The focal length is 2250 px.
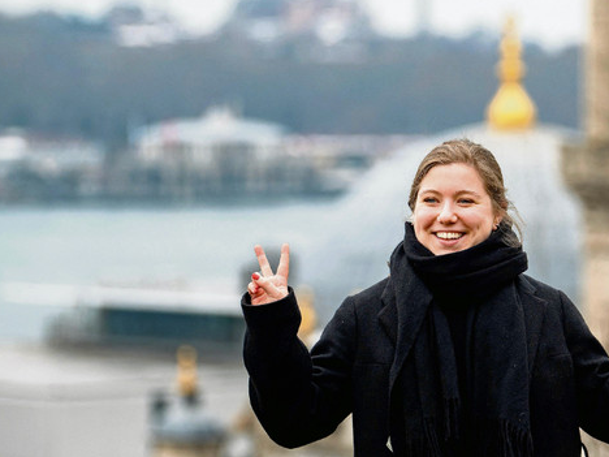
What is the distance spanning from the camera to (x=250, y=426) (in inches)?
1316

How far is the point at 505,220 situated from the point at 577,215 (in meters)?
33.8

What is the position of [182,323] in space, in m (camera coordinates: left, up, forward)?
(3.60, -2.81, 66.72)

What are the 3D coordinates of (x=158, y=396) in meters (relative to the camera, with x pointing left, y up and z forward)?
(3.57, -4.09, 55.00)

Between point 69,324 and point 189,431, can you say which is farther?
point 69,324

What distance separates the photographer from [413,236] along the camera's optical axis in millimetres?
5268

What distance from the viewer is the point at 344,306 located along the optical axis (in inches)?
208

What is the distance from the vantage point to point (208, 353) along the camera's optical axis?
6588 centimetres

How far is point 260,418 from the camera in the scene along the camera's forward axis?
5.08 m

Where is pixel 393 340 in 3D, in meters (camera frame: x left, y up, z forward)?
(-0.21, -0.26, 5.20)

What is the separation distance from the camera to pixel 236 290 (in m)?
69.7

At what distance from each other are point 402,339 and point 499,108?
33730 millimetres

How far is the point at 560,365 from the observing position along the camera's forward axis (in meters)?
5.22

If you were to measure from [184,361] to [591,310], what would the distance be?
11719mm

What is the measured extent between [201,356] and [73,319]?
11622 millimetres

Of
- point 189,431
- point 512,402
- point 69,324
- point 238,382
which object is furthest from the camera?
point 69,324

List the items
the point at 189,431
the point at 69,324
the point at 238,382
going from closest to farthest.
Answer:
the point at 189,431 → the point at 238,382 → the point at 69,324

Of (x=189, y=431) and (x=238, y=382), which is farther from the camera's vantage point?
(x=238, y=382)

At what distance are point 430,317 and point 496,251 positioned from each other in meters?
0.21

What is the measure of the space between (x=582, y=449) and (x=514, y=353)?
13.2 inches

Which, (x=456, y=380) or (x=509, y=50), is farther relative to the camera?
(x=509, y=50)

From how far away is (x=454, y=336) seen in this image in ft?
17.0

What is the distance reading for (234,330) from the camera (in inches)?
2592
